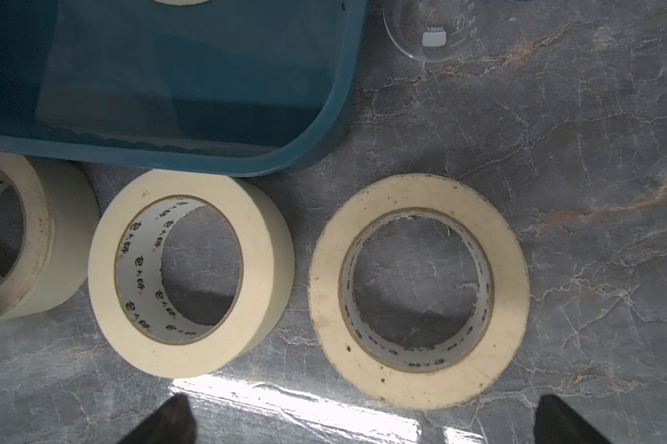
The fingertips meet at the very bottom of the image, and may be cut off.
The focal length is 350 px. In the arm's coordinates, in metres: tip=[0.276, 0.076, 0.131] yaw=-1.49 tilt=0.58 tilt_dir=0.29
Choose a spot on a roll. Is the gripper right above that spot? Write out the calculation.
Roll: pixel (416, 377)
Spot straight below the gripper: (387, 327)
Gap right in the image ~ 0.017 m
Gap up in the image ~ -0.016 m
Image right, in the arm's axes = (cos(yaw), sin(yaw)) = (cos(-1.49), sin(-1.49)) = (0.081, -0.997)
Image up, in the arm's axes = (-sin(yaw), cos(yaw)) = (0.997, 0.081)
Move = gap right * image right + gap up * image up = 0.017 * (0.081, -0.997) + (-0.016) * (0.997, 0.081) = (-0.015, -0.018) m
Target = tip + move = (0.276, 0.076) + (-0.015, -0.018) = (0.261, 0.058) m
Distance to move = sqrt((-0.015)**2 + (-0.018)**2) = 0.023 m
Lined up (within 0.02 m)? 0.023 >= 0.02, so no
